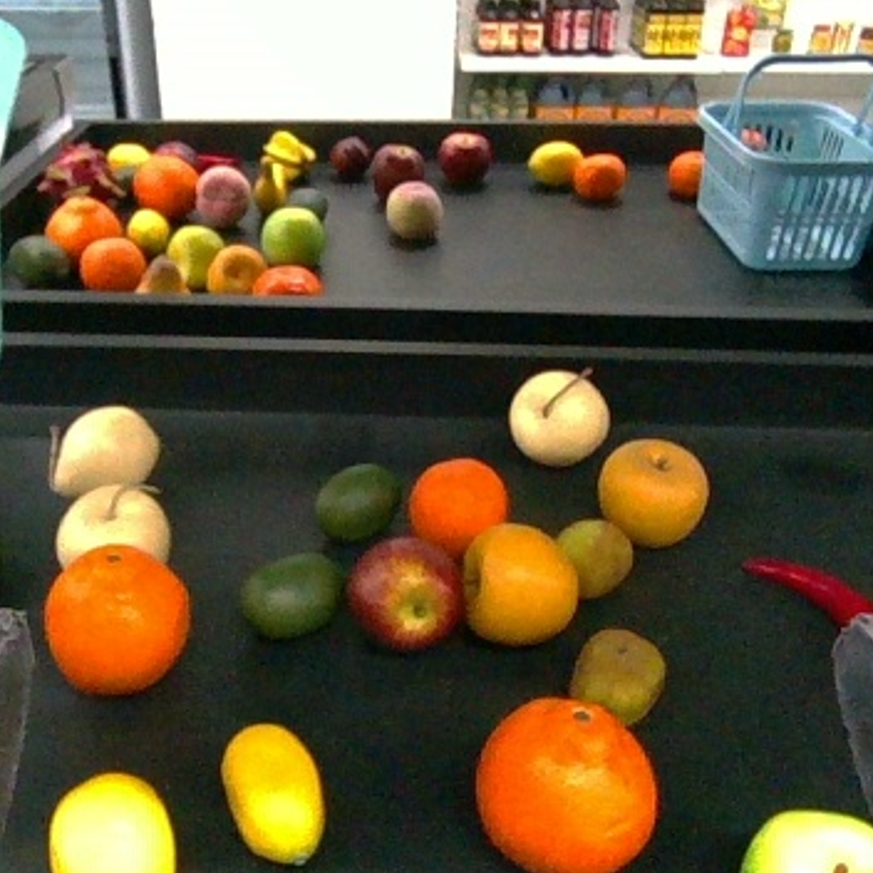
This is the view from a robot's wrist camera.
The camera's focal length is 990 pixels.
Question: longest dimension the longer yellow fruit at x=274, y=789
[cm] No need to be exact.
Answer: 8

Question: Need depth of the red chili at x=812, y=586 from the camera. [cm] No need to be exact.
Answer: 76

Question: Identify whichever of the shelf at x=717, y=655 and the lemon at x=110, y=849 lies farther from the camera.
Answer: shelf

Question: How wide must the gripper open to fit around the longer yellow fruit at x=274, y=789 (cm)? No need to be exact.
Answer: 6

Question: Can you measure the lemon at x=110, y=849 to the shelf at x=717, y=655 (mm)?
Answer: 440

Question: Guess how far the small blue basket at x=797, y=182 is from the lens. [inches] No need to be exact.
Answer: 53

